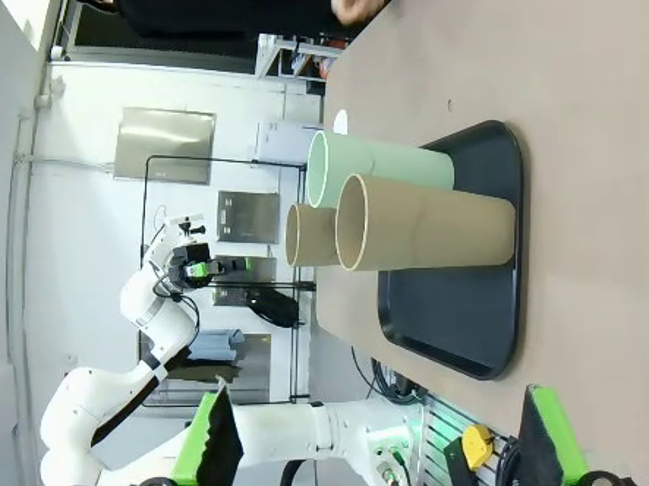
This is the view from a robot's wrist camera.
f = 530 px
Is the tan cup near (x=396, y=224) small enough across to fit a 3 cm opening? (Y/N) N
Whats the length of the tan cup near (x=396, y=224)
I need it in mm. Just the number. 168
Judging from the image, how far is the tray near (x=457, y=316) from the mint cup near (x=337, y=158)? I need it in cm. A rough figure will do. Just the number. 22
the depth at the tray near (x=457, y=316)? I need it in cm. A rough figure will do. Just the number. 59
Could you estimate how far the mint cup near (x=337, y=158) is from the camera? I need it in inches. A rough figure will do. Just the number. 21
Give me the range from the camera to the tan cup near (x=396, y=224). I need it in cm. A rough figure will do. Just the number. 43
